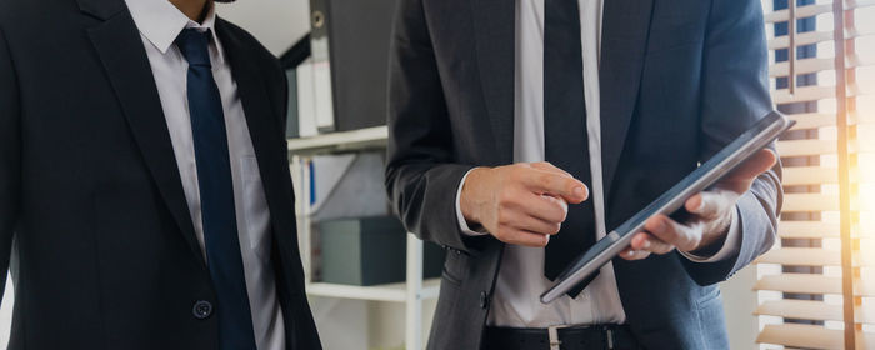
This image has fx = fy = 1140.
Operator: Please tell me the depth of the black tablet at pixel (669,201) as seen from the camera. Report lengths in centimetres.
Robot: 88.1 centimetres
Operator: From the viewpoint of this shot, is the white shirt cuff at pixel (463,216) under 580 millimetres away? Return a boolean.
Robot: false
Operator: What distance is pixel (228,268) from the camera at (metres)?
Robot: 1.120 metres
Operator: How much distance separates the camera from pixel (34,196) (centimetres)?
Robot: 102.1 centimetres
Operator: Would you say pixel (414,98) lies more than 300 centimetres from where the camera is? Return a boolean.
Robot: false
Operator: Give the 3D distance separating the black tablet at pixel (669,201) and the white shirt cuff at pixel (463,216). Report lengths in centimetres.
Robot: 25.8 centimetres
